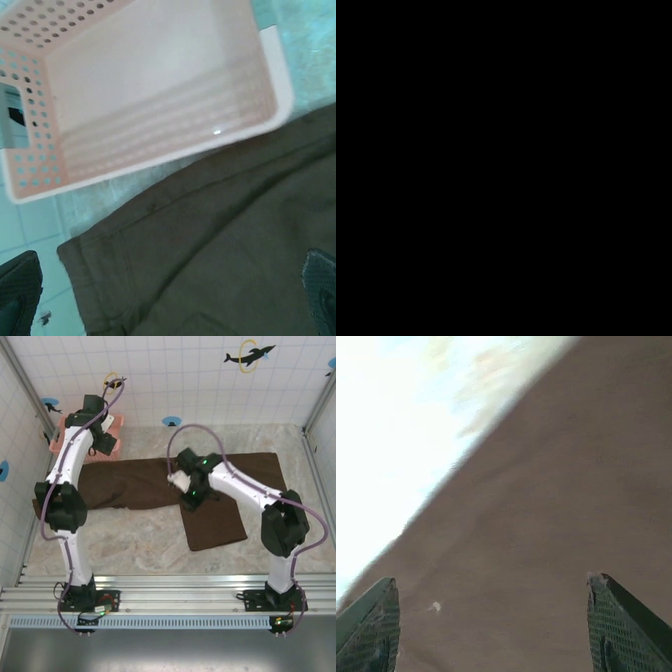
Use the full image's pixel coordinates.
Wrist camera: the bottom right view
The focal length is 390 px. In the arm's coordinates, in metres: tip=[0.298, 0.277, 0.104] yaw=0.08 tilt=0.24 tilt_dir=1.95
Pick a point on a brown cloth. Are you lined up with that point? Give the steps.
Brown cloth: pixel (643, 441)
Where the gripper would land: (507, 480)
Offset right in the image ≈ 0.063 m
Offset up in the image ≈ 0.020 m
Image right, in the arm's axes = (cos(yaw), sin(yaw)) = (cos(0.08), sin(0.08)) = (0.997, 0.080)
Image up, in the arm's axes = (-sin(yaw), cos(yaw)) = (-0.080, 0.997)
Move = offset right × image right + offset up × image up = 0.063 × (0.997, 0.080) + 0.020 × (-0.080, 0.997) = (0.061, 0.025) m
New position = tip + move = (0.298, 0.277) + (0.061, 0.025) = (0.359, 0.302) m
Distance to move = √(0.061² + 0.025²) = 0.066 m
Lined up (within 0.02 m)? 0.066 ≥ 0.02, so no
